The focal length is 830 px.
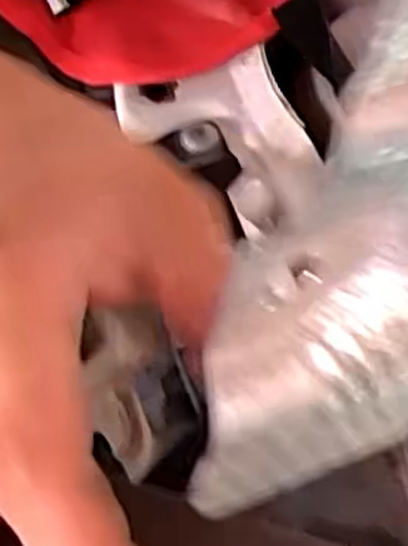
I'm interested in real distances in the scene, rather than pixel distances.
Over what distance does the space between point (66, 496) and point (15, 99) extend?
0.12 meters

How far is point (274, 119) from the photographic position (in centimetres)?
37.2

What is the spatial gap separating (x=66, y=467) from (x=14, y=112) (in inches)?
4.17

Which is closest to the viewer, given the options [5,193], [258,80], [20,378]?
[20,378]

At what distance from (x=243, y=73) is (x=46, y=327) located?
0.25m

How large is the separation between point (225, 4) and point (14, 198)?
24.9 centimetres

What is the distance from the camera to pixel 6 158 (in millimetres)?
194

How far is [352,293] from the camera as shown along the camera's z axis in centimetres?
13.6

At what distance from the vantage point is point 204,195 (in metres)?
0.20

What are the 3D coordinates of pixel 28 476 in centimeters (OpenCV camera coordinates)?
(-3.0, 3.4, 14.2)

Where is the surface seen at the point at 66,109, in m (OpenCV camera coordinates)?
(-0.036, -0.043, 0.218)

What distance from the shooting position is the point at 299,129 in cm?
36.4

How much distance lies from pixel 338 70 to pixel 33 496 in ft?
0.87

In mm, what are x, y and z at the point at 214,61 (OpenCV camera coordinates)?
(5, -99, 386)

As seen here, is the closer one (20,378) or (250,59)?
(20,378)

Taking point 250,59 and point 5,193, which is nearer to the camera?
point 5,193

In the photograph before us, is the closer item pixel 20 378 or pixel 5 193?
pixel 20 378

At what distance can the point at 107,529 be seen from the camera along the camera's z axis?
14.3cm

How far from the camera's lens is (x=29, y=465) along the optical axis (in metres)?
0.14

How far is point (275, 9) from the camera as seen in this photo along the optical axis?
38.5 cm

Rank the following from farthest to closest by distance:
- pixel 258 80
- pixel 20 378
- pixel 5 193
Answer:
pixel 258 80 → pixel 5 193 → pixel 20 378

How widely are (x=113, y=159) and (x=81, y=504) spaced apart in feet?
0.29

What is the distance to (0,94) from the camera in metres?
0.22
